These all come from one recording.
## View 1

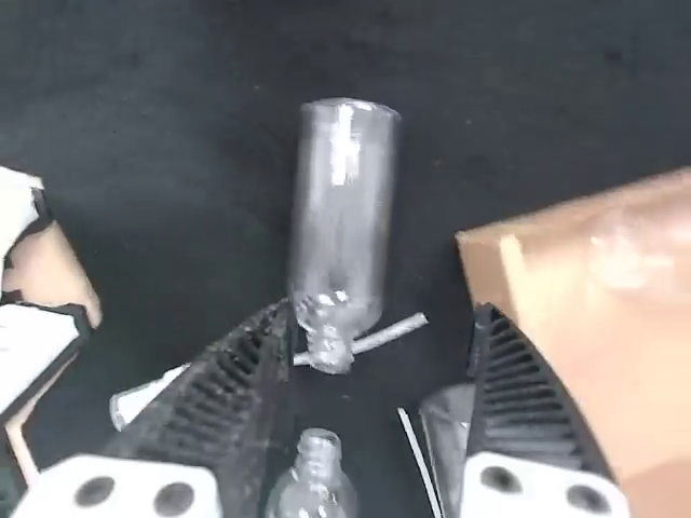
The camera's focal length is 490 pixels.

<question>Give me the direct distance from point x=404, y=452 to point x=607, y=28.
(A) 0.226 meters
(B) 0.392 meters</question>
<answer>A</answer>
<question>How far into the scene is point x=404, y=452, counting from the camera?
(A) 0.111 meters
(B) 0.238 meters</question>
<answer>B</answer>
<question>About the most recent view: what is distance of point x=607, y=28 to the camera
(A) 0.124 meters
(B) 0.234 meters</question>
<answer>B</answer>
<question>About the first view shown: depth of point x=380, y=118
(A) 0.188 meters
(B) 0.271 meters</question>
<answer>A</answer>
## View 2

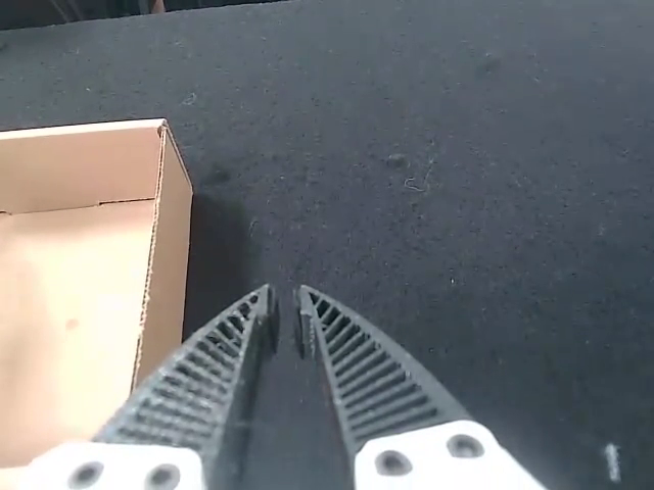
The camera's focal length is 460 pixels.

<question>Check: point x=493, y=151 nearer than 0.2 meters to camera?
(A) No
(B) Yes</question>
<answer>A</answer>
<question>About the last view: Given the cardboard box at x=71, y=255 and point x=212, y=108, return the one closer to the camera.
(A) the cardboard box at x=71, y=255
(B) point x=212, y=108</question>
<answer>A</answer>
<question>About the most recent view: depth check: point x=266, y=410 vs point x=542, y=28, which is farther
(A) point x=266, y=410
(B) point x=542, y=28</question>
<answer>B</answer>
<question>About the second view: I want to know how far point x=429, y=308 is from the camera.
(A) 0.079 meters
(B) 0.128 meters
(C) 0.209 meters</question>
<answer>C</answer>
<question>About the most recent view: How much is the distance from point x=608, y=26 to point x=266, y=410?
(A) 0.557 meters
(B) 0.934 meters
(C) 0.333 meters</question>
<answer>C</answer>
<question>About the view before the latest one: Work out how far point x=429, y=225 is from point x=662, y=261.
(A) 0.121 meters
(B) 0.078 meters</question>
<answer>A</answer>
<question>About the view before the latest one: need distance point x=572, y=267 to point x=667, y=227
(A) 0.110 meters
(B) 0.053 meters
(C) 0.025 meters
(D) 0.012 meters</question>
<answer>B</answer>
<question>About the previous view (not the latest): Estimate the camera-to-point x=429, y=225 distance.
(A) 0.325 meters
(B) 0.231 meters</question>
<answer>B</answer>
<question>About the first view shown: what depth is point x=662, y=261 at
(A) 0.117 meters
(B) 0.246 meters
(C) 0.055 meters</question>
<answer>B</answer>
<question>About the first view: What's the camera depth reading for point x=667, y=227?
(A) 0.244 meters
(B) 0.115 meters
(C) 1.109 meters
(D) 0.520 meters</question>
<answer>A</answer>
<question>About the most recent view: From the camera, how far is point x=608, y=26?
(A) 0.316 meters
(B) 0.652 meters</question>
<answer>A</answer>
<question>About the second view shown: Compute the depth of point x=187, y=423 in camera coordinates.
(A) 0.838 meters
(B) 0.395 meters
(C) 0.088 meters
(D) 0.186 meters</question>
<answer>C</answer>
